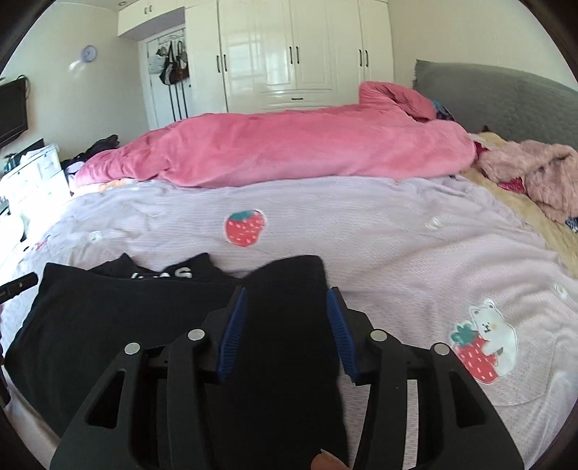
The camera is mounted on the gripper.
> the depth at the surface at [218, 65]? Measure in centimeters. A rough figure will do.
The depth is 184 cm.
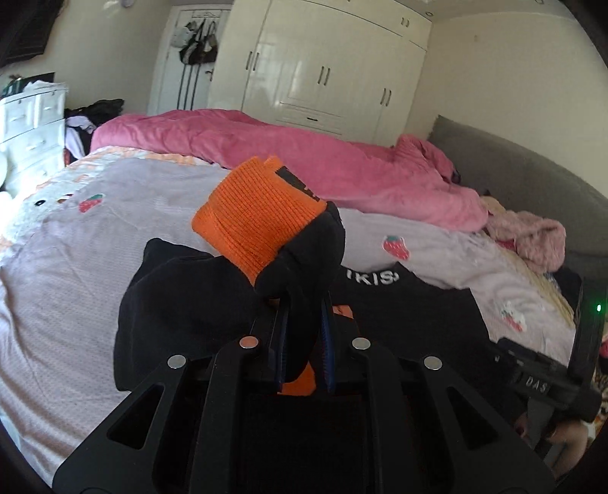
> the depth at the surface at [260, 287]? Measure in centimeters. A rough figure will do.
The depth is 10 cm.
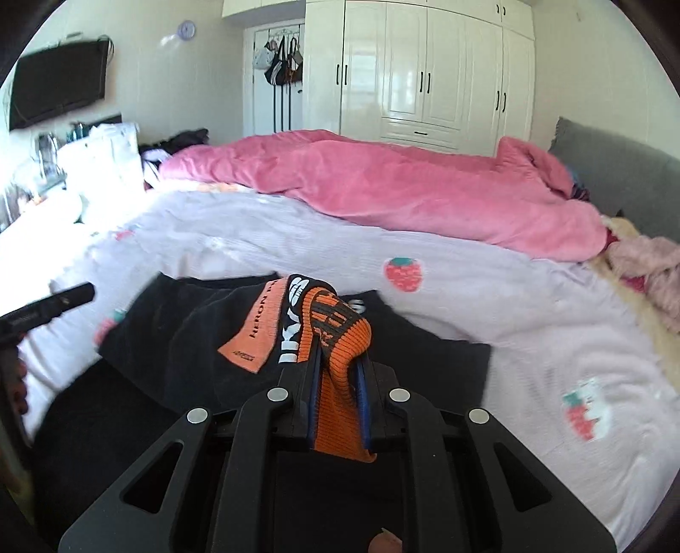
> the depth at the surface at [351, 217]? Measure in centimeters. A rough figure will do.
The depth is 49 cm.
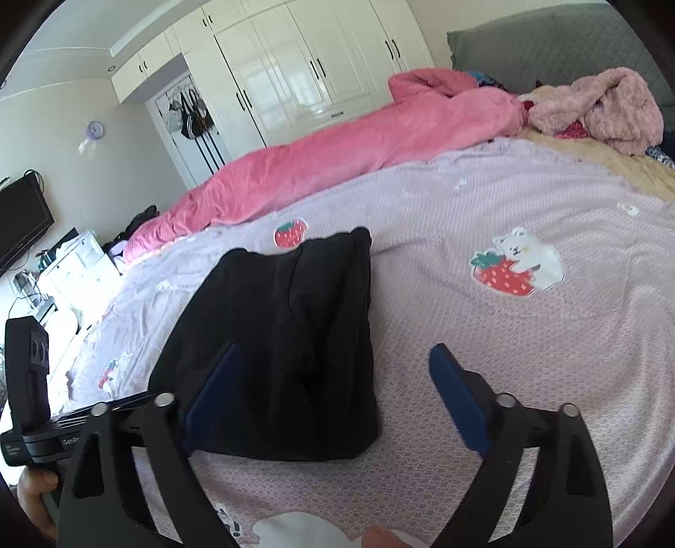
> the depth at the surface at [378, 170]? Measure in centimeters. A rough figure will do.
The depth is 47 cm.
